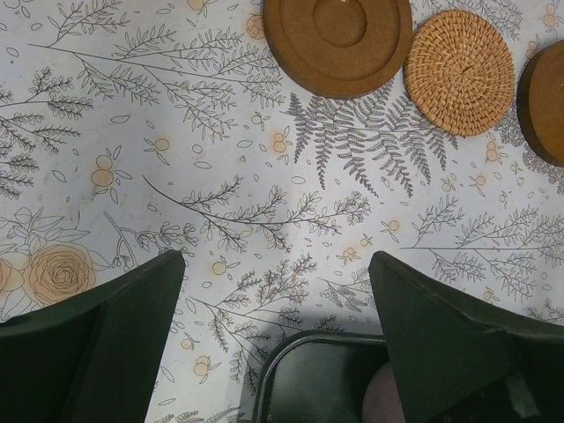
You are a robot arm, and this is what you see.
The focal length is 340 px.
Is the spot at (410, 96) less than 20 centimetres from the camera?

no

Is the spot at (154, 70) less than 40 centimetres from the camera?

yes

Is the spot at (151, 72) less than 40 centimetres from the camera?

yes

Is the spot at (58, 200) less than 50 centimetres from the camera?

yes

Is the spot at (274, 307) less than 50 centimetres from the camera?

yes

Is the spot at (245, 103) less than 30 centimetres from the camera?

yes

